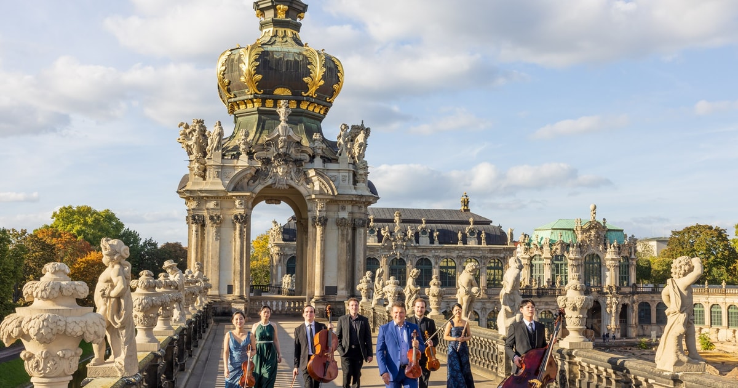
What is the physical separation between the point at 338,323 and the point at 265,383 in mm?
1540

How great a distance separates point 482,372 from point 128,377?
29.9 ft

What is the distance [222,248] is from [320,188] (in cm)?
455

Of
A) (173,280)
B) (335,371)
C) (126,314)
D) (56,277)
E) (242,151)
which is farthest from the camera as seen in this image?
(242,151)

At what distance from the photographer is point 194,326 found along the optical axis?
20656 millimetres

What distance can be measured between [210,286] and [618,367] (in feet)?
66.7

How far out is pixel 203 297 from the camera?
28781mm

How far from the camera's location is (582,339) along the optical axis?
1333 cm

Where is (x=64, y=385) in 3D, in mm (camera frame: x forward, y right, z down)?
(7363, -2691, 1695)

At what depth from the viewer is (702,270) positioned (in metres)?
10.3

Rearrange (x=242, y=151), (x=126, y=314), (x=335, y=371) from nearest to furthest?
(x=126, y=314), (x=335, y=371), (x=242, y=151)

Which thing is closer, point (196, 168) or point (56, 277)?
point (56, 277)

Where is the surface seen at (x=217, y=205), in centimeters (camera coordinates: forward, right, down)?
(3291, -599, 45)

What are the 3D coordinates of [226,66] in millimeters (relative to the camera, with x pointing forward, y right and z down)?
(36531, -6250, -5602)

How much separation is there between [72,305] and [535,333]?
577 centimetres

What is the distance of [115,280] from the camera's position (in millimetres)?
9227

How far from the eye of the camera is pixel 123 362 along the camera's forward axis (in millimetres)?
9422

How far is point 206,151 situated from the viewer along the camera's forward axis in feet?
109

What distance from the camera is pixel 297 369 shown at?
1182 cm

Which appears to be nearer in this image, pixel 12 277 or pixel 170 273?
pixel 170 273

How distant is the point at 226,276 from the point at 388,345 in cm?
2311

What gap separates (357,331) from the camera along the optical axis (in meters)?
12.0

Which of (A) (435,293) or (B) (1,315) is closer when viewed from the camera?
(A) (435,293)
